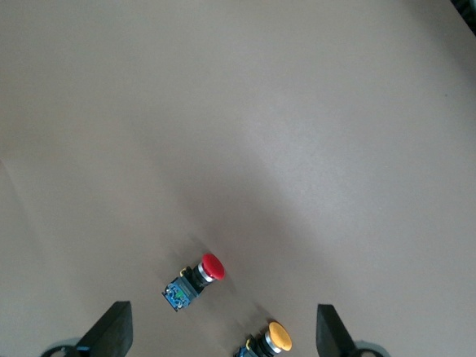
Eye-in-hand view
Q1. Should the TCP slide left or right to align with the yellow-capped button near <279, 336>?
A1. Right.

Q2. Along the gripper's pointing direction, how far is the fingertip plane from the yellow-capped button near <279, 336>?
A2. Approximately 216 millimeters.

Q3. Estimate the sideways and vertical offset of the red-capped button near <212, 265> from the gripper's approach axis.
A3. Left 33 millimeters, down 54 millimeters.

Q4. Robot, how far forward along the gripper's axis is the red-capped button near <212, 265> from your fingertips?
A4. Approximately 233 millimeters.

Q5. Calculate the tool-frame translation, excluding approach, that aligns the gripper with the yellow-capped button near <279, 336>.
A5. Right 53 millimeters, down 141 millimeters.

